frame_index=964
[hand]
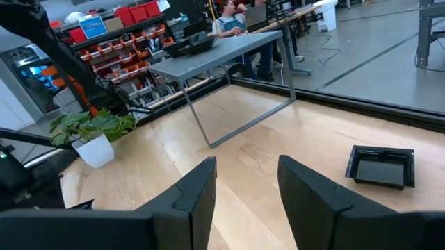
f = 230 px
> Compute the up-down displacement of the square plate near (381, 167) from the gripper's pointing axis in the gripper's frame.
down by 8.3 centimetres
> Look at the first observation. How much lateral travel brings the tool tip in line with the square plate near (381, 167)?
right by 17.6 centimetres
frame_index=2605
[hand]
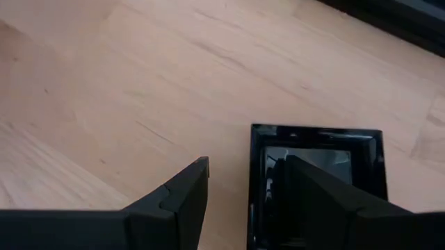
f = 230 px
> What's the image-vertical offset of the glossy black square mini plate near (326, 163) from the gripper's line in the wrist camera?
up by 0.4 centimetres
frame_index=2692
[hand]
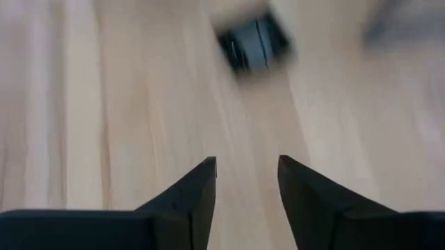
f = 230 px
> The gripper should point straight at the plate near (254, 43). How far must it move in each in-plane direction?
right by 1.8 centimetres and up by 5.4 centimetres
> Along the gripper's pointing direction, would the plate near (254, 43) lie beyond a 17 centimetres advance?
no
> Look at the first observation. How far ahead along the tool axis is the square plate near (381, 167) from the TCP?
13.5 centimetres
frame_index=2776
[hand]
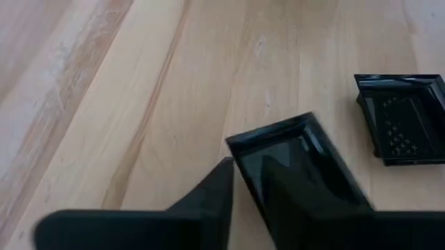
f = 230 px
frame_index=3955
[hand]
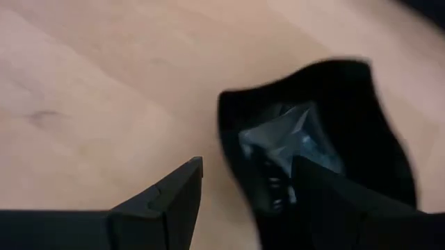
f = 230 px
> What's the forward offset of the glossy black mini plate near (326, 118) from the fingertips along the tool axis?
1.5 centimetres
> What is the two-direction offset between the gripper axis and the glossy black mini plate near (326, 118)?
right by 4.3 centimetres and up by 1.9 centimetres
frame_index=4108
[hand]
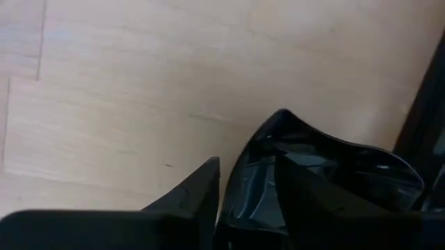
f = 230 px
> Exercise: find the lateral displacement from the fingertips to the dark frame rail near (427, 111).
right by 10.0 centimetres
